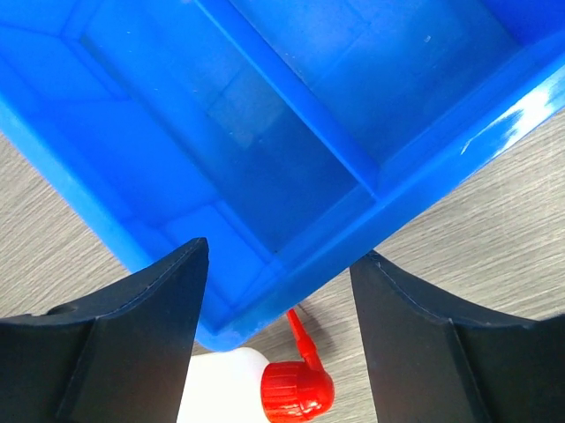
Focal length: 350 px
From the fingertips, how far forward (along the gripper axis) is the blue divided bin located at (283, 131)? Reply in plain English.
The remaining forward travel before the fingers are even with the blue divided bin located at (283, 131) is 0.075 meters.
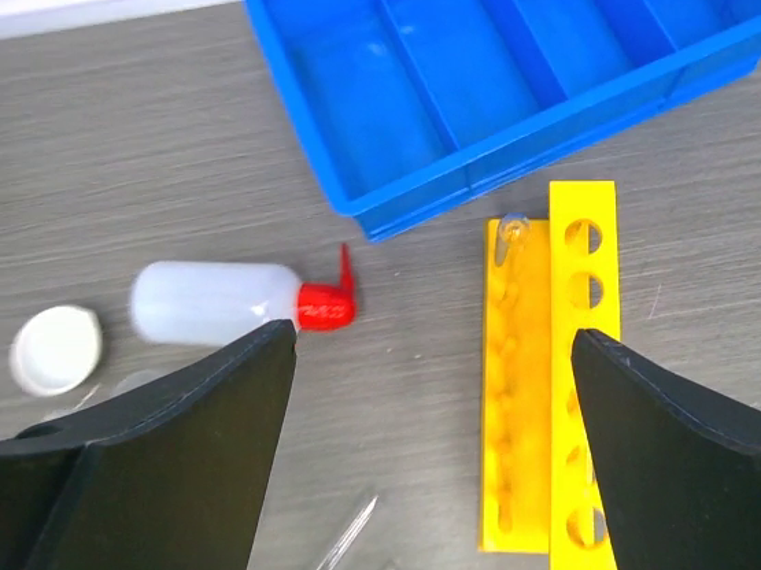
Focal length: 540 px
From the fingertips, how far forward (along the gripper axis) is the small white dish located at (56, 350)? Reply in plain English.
The remaining forward travel before the fingers are even with the small white dish located at (56, 350) is 0.131 meters.
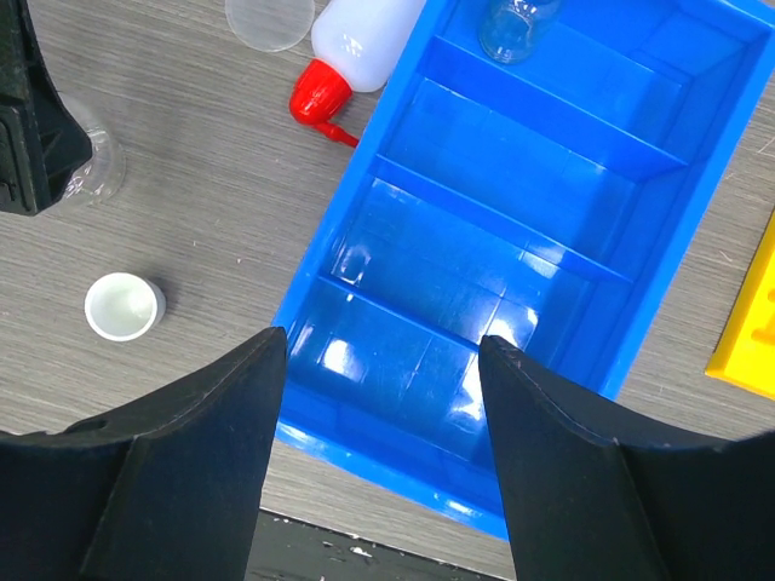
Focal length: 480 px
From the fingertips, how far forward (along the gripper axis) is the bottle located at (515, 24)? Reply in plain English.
The remaining forward travel before the fingers are even with the bottle located at (515, 24) is 0.249 meters.
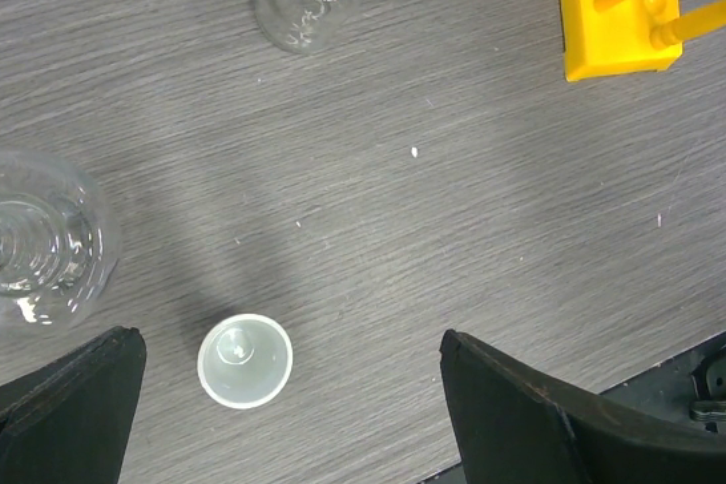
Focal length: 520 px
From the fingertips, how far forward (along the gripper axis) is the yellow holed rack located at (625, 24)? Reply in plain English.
The remaining forward travel before the fingers are even with the yellow holed rack located at (625, 24) is 0.235 meters.
